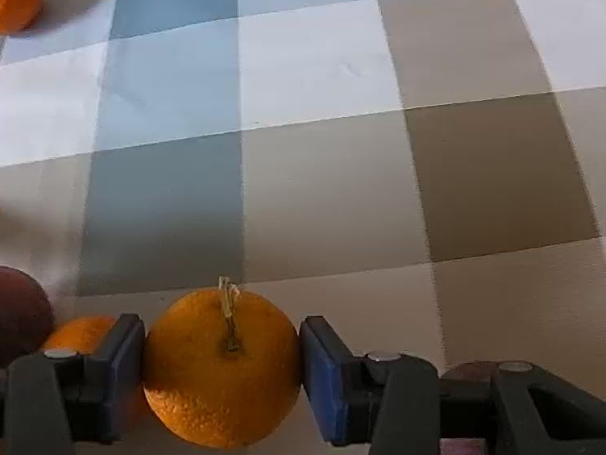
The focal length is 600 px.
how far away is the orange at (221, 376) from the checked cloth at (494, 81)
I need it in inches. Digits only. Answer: 6.6
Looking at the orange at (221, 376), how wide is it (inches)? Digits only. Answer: 1.4
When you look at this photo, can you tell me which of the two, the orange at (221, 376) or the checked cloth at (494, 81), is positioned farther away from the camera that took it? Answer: checked cloth
